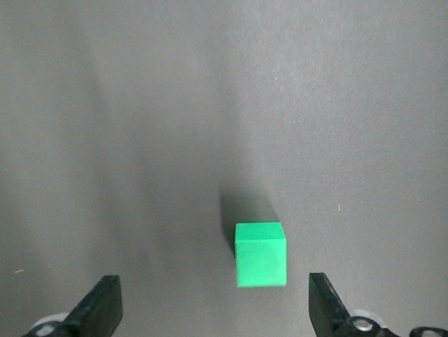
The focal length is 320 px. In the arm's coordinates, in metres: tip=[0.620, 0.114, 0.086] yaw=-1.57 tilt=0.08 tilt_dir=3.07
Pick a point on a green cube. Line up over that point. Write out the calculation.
Green cube: at (260, 241)
Where the gripper would land: (223, 232)
Offset right in the picture ≈ 0.026 m
Offset up in the picture ≈ 0.007 m (as if seen from straight overhead; perspective puts the point's pixel below the landing spot)
Picture right, in the arm's axes = (cos(yaw), sin(yaw)) = (cos(-1.57), sin(-1.57)) = (0.001, -1.000)
Picture up, in the arm's axes = (-sin(yaw), cos(yaw)) = (1.000, 0.001)
Move = offset right · picture right + offset up · picture up = 0.026 · (0.001, -1.000) + 0.007 · (1.000, 0.001) = (0.007, -0.026) m
New position = tip + move = (0.620, 0.114) + (0.007, -0.026) = (0.627, 0.088) m
Distance to move = √(0.007² + (-0.026)²) = 0.027 m
Lined up before moving (within 0.02 m)? 0.027 ≥ 0.02, so no
